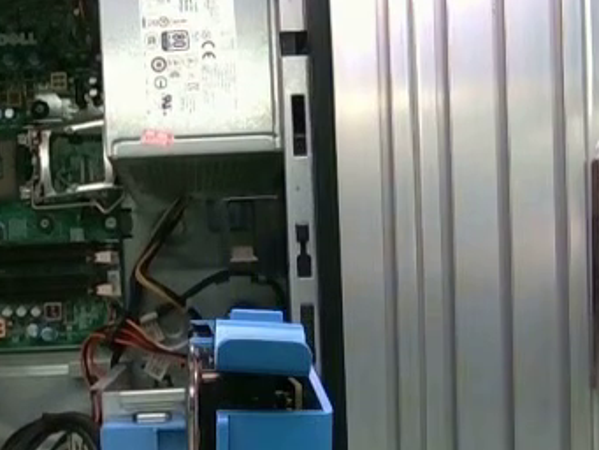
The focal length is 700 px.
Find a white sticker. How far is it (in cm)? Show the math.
Pixel: (188, 21)
Endpoints: (144, 46), (235, 43)
Size in the image = √((235 − 144)² + (46 − 43)²) = 91 px
Real size ≈ 4.1 cm
Depth = focal length × real size / size in the image = 700 × 4.1 / 91 = 31.5 cm
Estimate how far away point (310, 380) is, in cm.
12.7
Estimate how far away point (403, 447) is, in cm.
47.9
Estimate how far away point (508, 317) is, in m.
0.48
